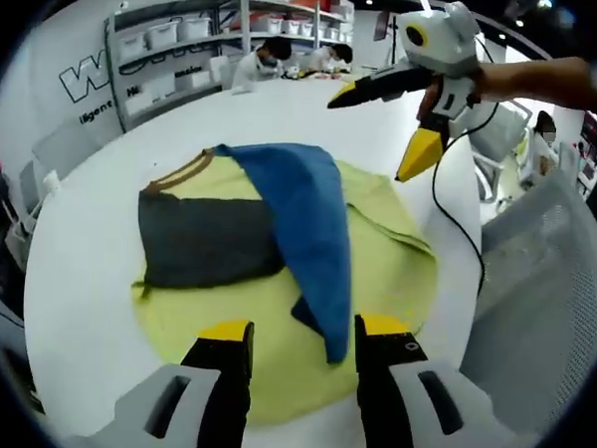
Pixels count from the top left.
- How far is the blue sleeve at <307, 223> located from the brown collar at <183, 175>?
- Just about 25.2cm.
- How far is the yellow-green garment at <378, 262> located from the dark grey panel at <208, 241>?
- Just about 18.4cm.
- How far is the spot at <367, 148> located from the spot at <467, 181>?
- Just about 21.8cm.
